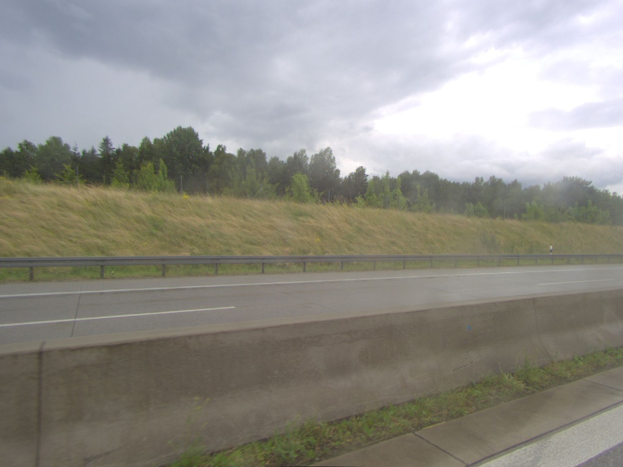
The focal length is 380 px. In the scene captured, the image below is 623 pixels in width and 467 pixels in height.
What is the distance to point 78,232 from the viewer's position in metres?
17.7

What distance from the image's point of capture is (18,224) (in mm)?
16891

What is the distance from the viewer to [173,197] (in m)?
22.8

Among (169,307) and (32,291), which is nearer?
(169,307)

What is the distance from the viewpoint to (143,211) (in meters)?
20.3

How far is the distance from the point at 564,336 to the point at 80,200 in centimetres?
2103

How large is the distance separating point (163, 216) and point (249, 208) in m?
5.15

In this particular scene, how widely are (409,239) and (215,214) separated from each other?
13525mm

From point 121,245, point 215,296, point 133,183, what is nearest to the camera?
point 215,296

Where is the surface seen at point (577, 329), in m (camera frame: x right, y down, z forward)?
(3.51, 1.21, 4.97)

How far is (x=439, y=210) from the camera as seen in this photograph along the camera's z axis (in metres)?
37.6

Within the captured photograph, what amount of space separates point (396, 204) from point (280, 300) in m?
27.3

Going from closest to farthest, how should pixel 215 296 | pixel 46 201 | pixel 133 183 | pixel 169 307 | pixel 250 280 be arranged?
pixel 169 307 → pixel 215 296 → pixel 250 280 → pixel 46 201 → pixel 133 183

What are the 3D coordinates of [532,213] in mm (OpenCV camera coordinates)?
(26261, -2274, 45176)

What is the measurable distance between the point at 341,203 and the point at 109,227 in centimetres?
1572

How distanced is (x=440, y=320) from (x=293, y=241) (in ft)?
58.7

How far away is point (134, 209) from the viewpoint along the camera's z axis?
66.8 feet

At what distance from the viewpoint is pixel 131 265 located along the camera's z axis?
54.4ft

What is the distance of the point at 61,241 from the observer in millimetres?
16572

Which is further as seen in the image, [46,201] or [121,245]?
[46,201]

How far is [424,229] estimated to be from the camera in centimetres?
2866

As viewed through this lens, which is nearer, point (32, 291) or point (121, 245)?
point (32, 291)

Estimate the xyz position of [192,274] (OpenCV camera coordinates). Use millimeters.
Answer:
(-4258, 1399, 13817)
